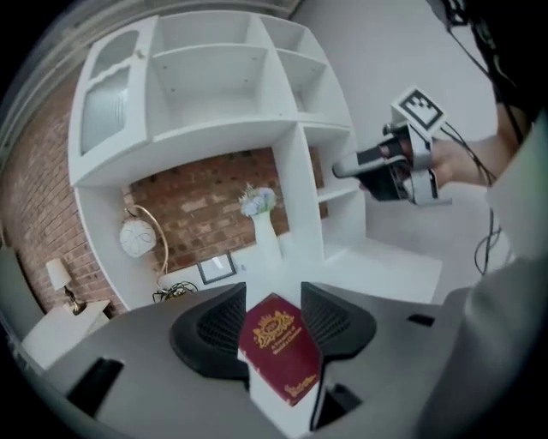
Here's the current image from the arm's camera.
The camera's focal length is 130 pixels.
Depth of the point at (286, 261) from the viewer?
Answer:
~0.566 m
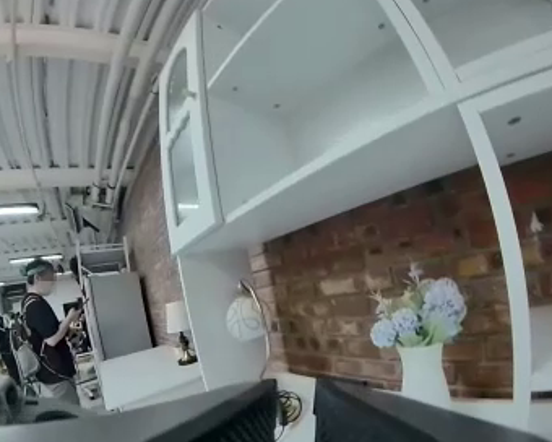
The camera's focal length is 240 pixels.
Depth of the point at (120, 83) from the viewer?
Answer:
~1.472 m
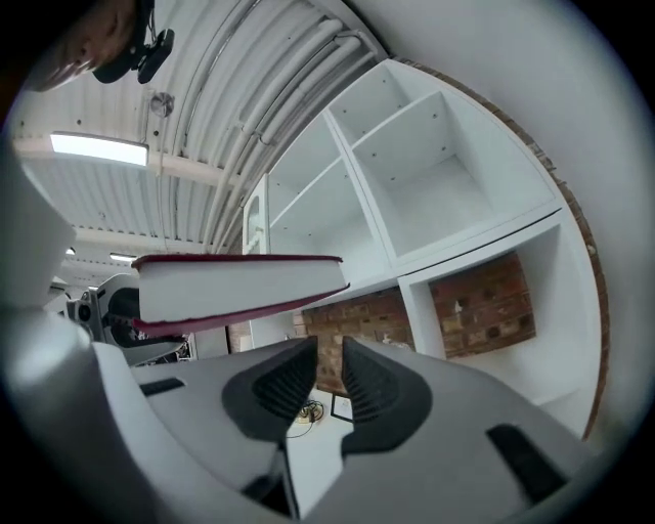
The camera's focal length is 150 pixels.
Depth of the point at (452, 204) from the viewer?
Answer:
~0.373 m
